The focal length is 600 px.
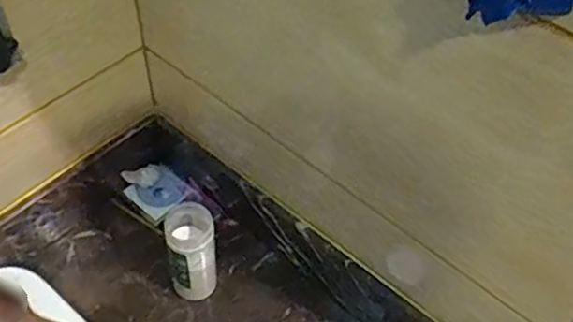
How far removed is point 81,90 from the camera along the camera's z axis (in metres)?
0.76

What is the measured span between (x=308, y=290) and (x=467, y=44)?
44.8 centimetres

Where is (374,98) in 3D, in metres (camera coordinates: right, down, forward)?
(0.082, -0.059, 0.570)

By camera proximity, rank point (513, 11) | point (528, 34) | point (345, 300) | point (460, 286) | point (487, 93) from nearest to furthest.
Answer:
point (513, 11), point (528, 34), point (487, 93), point (460, 286), point (345, 300)

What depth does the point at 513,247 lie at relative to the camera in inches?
21.84

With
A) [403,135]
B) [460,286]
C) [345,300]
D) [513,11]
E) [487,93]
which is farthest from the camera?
[345,300]

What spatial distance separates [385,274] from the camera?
71.2 cm

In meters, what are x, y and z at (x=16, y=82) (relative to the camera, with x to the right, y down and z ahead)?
(-0.301, -0.087, 0.675)

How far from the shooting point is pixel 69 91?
74.5cm

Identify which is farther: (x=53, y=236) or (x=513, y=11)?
(x=53, y=236)

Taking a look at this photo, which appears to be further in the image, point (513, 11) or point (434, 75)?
point (434, 75)

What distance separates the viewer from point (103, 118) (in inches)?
31.73

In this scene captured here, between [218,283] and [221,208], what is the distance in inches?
4.66

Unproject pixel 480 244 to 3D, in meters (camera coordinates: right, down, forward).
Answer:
(0.187, 0.081, 0.582)

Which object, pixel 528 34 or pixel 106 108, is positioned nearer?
pixel 528 34

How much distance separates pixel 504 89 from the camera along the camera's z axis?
0.47 m

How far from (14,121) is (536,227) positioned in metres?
0.57

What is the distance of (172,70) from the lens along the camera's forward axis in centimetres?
78.2

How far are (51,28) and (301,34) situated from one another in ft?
0.96

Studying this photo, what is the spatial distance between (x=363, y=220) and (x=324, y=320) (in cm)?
18.2

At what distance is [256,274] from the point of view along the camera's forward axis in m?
0.83

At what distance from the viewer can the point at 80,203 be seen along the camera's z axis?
86.6cm

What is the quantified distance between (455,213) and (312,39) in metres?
0.22
